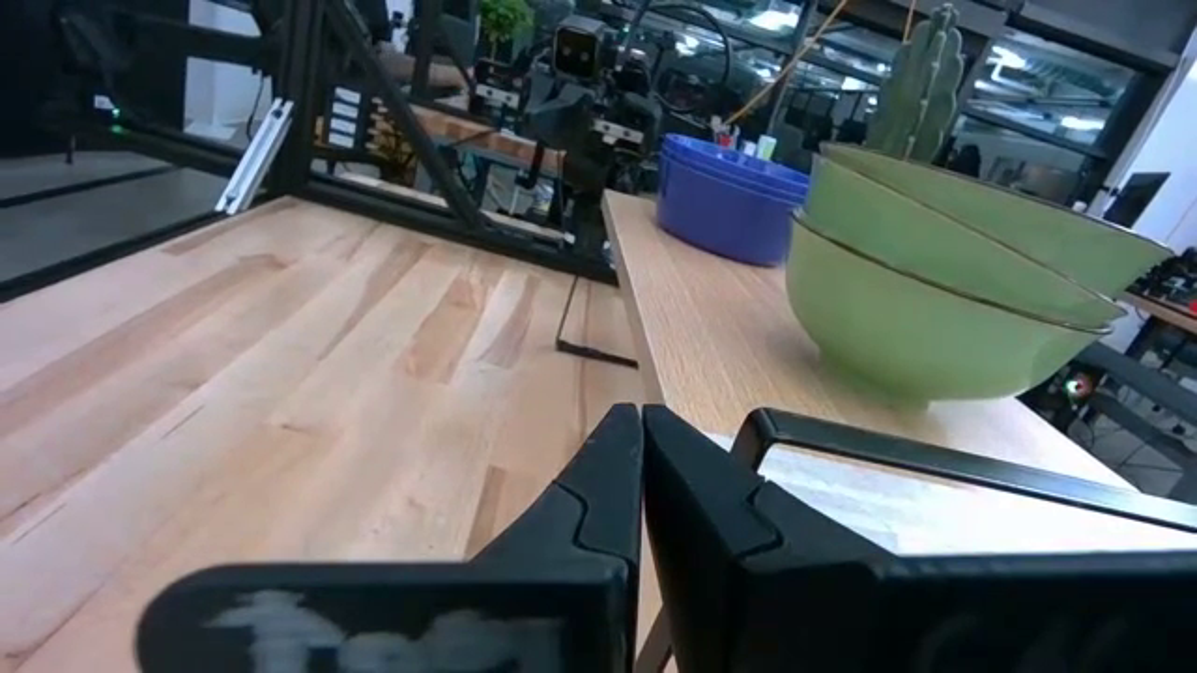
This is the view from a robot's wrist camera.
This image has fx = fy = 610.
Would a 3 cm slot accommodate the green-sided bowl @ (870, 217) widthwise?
Yep.
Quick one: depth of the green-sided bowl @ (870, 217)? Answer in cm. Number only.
20.7
